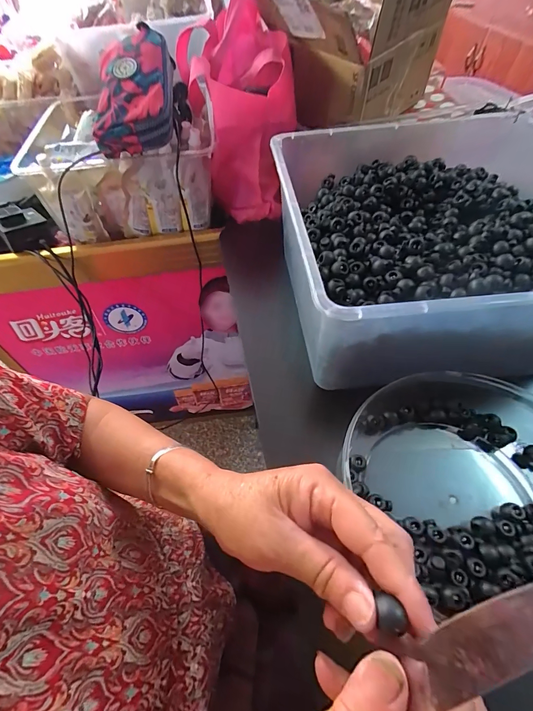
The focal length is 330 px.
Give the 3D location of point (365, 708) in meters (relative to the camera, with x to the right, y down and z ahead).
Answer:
(0.038, 0.142, 0.130)

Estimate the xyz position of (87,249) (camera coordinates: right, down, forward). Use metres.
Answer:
(-0.316, -0.180, 0.551)

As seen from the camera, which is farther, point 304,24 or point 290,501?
point 304,24

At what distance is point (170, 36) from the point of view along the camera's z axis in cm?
51.5

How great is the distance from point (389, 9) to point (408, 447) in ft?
1.81

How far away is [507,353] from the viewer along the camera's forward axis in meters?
0.35

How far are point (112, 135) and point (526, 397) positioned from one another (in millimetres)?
567

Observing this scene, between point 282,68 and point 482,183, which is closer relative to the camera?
point 482,183

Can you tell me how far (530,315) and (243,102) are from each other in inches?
15.92

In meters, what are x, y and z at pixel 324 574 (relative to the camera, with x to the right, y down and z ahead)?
(0.027, 0.111, 0.166)

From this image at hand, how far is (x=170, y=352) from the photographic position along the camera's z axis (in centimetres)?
79.6

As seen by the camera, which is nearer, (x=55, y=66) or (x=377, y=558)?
(x=377, y=558)

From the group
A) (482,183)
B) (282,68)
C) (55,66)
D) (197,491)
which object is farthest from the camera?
(55,66)

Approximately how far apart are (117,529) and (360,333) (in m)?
0.27

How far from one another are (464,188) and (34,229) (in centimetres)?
61.7

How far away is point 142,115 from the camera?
17.41 inches

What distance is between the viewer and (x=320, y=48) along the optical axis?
1.577ft

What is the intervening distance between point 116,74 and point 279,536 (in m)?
0.57

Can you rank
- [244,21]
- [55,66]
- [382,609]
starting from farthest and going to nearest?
[55,66]
[244,21]
[382,609]

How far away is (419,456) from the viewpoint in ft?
1.44

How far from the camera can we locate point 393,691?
0.13m

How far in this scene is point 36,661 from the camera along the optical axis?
0.16 metres

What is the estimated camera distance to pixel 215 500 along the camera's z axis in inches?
7.88
